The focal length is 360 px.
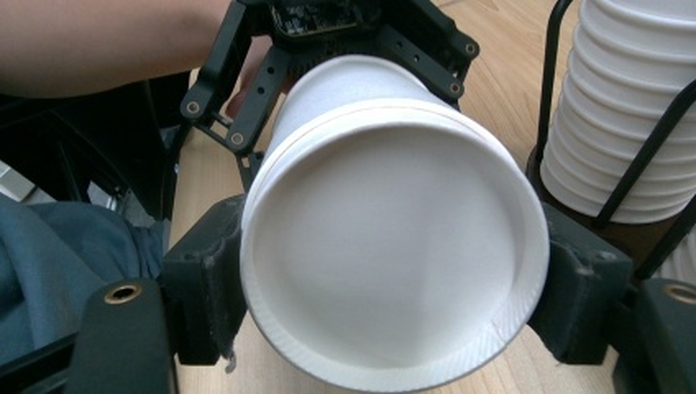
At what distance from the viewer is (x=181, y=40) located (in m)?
0.263

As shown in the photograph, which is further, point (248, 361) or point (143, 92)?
point (143, 92)

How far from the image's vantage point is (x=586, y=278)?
6.7cm

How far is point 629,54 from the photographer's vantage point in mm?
153

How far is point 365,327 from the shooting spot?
7.7cm

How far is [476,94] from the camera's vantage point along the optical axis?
1.125 feet

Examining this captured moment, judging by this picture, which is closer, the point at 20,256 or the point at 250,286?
the point at 250,286

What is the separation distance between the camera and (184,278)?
0.066 meters

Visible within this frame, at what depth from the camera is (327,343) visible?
0.078 metres

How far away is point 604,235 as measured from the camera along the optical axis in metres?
0.222

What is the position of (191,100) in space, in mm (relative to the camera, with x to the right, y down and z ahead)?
(-66, -41, 151)

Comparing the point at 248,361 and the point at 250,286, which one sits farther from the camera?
the point at 248,361

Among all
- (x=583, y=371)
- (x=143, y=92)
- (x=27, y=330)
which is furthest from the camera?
(x=143, y=92)

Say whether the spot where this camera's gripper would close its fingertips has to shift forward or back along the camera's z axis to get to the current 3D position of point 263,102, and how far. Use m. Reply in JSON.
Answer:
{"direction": "forward", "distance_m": 0.041}

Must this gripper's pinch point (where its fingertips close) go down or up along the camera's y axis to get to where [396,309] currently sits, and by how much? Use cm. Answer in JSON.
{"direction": "down", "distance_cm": 1.8}

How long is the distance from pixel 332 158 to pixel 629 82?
6.48 inches

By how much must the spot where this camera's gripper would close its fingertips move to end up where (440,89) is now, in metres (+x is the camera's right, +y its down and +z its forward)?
(0.037, -0.059, 0.061)

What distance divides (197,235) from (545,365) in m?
0.206

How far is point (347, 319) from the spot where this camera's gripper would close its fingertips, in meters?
0.042

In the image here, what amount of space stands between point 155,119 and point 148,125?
0.010m

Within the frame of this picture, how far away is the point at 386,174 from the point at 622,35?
15.3cm

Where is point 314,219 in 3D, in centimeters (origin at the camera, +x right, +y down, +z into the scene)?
(-0.6, 0.4, 7.0)

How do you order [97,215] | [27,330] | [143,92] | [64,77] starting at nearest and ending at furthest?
1. [27,330]
2. [64,77]
3. [97,215]
4. [143,92]

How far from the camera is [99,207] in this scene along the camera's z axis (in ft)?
1.182

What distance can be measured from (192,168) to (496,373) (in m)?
0.326

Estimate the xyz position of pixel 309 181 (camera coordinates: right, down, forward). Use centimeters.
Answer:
(-0.7, -0.3, 6.8)

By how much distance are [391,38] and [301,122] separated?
113 mm
